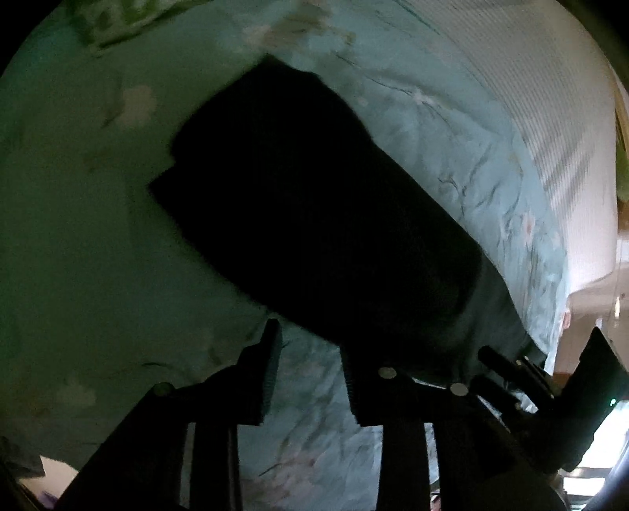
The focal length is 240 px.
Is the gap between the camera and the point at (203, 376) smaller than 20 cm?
Yep.

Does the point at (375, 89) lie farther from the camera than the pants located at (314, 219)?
Yep.

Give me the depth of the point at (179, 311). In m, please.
Approximately 0.117 m.

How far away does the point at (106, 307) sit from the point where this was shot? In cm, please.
Approximately 9.7 cm.

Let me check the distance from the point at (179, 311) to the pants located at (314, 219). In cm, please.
Approximately 9.3 cm.

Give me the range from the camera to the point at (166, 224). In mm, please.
Approximately 115 mm.

